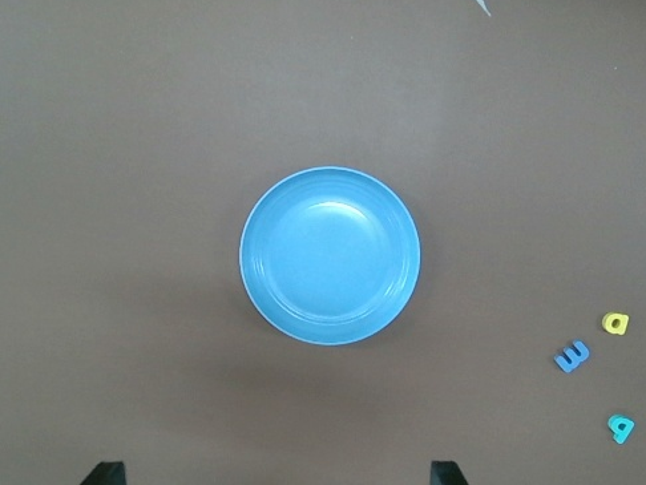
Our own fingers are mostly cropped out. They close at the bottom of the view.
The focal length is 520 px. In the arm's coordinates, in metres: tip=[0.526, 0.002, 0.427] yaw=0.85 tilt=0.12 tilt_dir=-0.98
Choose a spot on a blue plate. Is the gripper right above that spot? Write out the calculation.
Blue plate: pixel (330, 246)
Spot straight below the gripper: (314, 257)
Error right in the image ~ 0.018 m
Error up in the image ~ 0.012 m
Image right, in the arm's axes = (cos(yaw), sin(yaw)) = (cos(0.85), sin(0.85)) = (0.660, 0.751)
Image up, in the arm's axes = (-sin(yaw), cos(yaw)) = (-0.751, 0.660)
Move = error right * image right + error up * image up = 0.018 * (0.660, 0.751) + 0.012 * (-0.751, 0.660) = (0.003, 0.021) m
New position = tip + move = (0.526, 0.002) + (0.003, 0.021) = (0.529, 0.023) m
Distance to move = sqrt(0.003**2 + 0.021**2) = 0.021 m
Lined up (within 0.02 m)? 0.021 >= 0.02, so no
